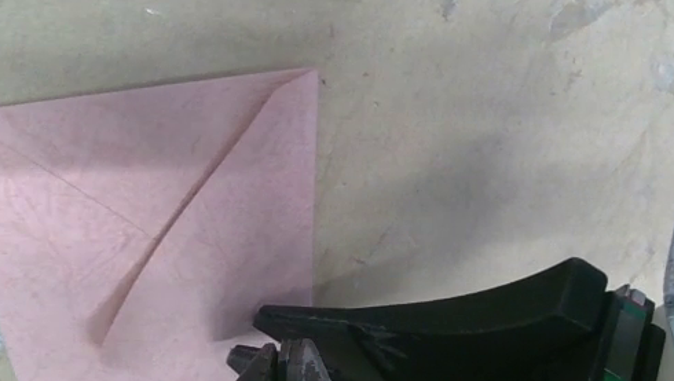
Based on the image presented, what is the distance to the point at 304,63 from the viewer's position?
19.5cm

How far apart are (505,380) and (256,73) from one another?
0.396 feet

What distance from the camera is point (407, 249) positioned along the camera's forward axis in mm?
253

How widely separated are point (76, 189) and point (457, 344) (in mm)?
122

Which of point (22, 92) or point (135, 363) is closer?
point (22, 92)

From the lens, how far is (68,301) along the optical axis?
0.608 ft

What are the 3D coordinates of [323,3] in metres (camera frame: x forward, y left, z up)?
(0.190, 0.004, 0.058)

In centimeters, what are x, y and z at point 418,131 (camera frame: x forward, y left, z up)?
(22.9, -3.1, 2.2)

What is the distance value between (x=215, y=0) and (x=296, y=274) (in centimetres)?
10.4

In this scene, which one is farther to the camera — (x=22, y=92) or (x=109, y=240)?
(x=109, y=240)

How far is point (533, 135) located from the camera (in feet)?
0.861

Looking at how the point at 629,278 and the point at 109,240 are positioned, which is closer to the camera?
the point at 109,240

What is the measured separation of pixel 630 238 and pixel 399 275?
16.2 centimetres

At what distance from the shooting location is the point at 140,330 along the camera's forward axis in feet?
0.665

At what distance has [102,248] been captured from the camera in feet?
0.604

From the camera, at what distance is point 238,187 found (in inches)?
7.85

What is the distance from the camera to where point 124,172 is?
178 mm

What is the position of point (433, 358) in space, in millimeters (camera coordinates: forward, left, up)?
(183, -31, -53)

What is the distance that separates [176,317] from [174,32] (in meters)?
0.098

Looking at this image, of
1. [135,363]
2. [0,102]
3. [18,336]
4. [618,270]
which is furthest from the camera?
[618,270]

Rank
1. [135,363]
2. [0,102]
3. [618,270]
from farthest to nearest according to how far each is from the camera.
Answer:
[618,270] → [135,363] → [0,102]

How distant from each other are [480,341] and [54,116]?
13.5 cm

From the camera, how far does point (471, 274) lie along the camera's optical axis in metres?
0.282
